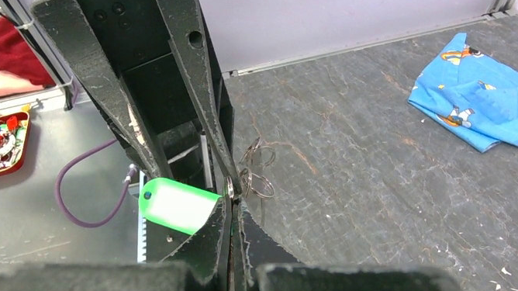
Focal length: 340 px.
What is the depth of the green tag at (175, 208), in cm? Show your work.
Actual size: about 2.0 cm
Opposite edges: (170, 226), (184, 184)
Apparent size = sqrt((184 - 170)^2 + (226 - 184)^2) = 44 px
Distance = focal length * actual size / apparent size = 340 * 2.0 / 44 = 15.5 cm
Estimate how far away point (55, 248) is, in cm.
53.3
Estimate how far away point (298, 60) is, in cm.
73.0
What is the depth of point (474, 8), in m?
0.78
